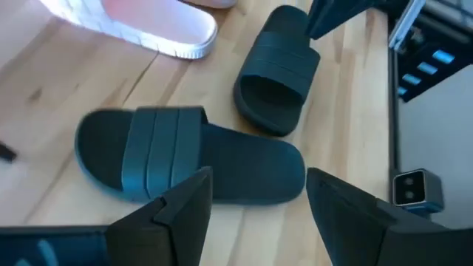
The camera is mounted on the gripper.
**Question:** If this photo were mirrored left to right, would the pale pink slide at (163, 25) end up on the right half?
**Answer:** yes

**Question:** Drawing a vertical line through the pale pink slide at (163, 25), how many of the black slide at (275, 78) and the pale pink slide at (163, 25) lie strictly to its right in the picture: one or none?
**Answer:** one

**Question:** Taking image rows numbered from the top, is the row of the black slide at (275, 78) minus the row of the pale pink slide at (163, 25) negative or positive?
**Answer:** positive

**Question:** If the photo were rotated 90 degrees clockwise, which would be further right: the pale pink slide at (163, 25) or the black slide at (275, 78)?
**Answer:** the pale pink slide

